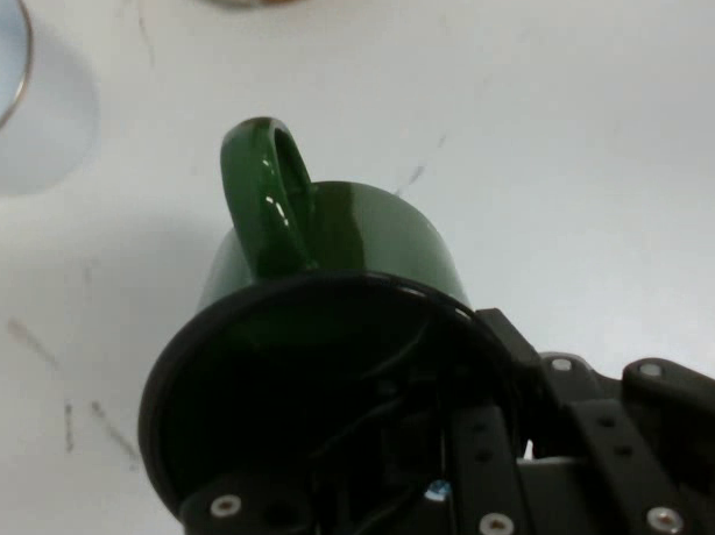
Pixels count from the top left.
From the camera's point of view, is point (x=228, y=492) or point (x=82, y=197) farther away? Point (x=82, y=197).
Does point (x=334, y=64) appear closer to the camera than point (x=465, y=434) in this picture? Nope.
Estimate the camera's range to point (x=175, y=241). 15.5 in.
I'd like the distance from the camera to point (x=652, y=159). 15.7 in.
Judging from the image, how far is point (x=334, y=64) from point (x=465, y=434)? 12.6 in.
